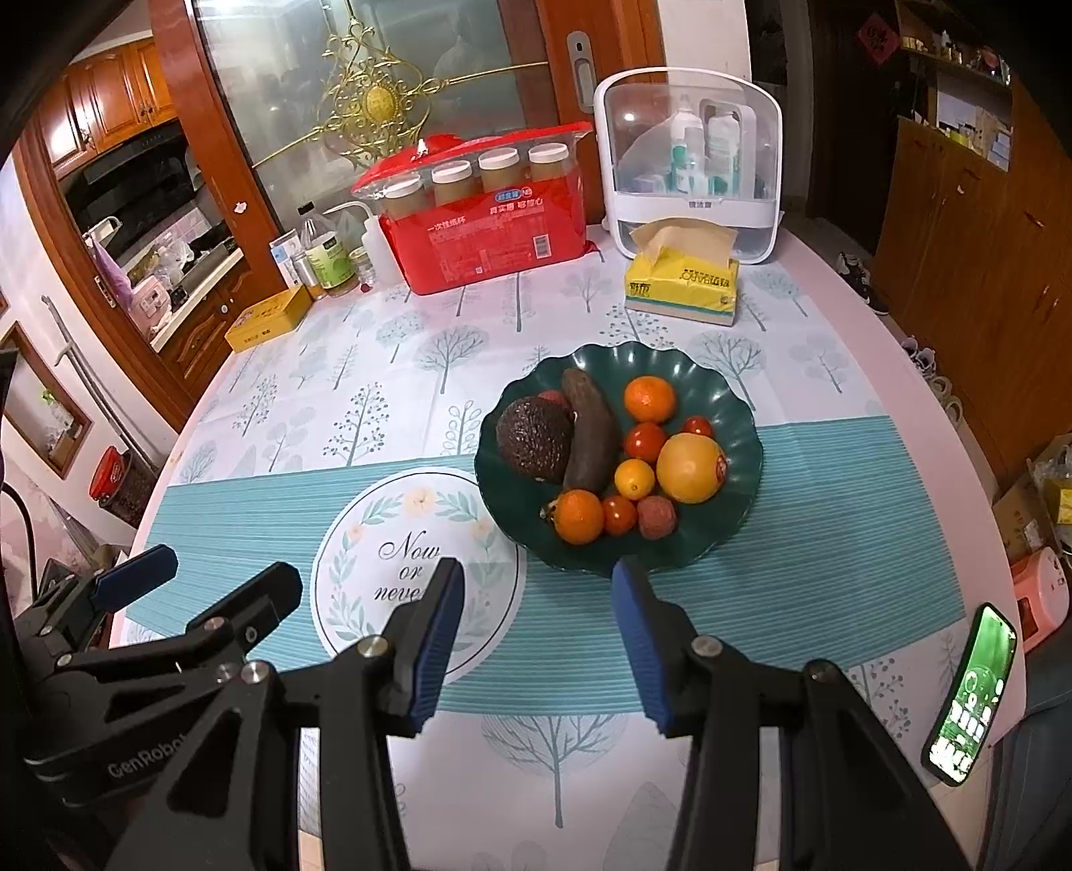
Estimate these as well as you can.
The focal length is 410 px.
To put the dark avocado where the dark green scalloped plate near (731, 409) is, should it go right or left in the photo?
right
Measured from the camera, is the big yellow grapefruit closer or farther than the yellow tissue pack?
closer
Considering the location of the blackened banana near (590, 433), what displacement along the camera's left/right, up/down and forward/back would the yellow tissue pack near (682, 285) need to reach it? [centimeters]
12.3 centimeters to the left, 17.8 centimeters down, 9.3 centimeters back
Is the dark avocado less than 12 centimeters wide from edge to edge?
yes
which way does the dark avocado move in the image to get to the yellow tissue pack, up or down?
up
